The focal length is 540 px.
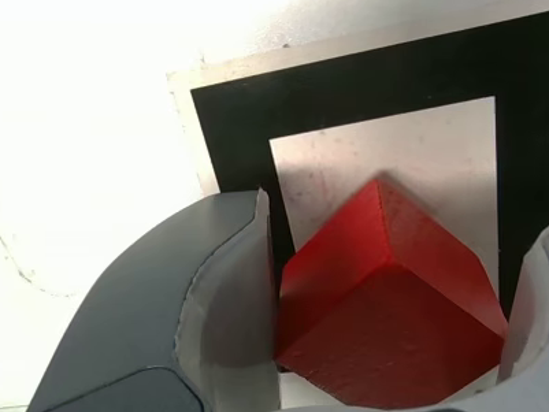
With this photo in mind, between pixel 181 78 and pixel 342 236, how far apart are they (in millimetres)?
61

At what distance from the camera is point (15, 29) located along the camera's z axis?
145 mm

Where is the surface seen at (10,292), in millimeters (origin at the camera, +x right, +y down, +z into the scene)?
(-94, 31, 185)

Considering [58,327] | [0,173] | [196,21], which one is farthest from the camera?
[58,327]

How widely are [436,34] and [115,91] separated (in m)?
0.087

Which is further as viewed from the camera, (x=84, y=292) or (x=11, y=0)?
(x=84, y=292)

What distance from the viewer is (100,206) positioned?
167 millimetres

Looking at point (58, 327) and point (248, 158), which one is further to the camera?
point (58, 327)

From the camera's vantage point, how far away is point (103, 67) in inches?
5.82

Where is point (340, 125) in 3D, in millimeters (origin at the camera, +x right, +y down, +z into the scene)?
(18, -22, 151)

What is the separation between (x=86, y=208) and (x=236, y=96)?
0.199 feet

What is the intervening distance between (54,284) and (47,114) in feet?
0.201

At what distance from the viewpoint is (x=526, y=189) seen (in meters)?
0.155

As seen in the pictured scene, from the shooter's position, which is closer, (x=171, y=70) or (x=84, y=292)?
(x=171, y=70)

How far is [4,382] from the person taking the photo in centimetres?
20.6

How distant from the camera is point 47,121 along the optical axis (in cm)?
15.6

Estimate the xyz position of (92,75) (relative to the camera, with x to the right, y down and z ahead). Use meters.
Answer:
(-0.050, -0.036, 0.149)

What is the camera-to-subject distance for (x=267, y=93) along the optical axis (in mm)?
148

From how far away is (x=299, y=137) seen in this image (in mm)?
153

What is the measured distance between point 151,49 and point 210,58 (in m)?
0.016

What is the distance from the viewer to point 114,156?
16.0 cm

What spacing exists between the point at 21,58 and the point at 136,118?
0.114ft

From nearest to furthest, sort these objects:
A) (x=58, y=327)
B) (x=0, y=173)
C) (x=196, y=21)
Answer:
(x=196, y=21), (x=0, y=173), (x=58, y=327)
